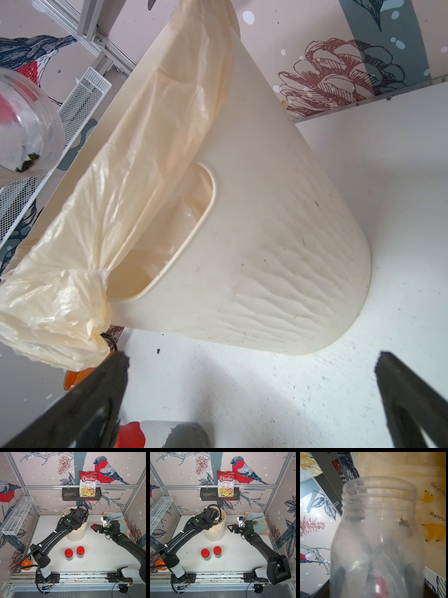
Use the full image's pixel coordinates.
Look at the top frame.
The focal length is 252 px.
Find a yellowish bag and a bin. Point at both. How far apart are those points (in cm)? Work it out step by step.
Yellowish bag: at (121, 194), depth: about 11.0 cm
Bin: at (258, 233), depth: about 16.6 cm
Offset across the image: about 6.4 cm
Depth offset = 16.6 - 11.0 = 5.6 cm
Total distance = sqrt(offset across the image^2 + depth offset^2) = sqrt(6.4^2 + 5.6^2) = 8.5 cm
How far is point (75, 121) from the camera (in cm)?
60.4
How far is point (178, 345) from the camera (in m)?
0.495
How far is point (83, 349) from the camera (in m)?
0.159
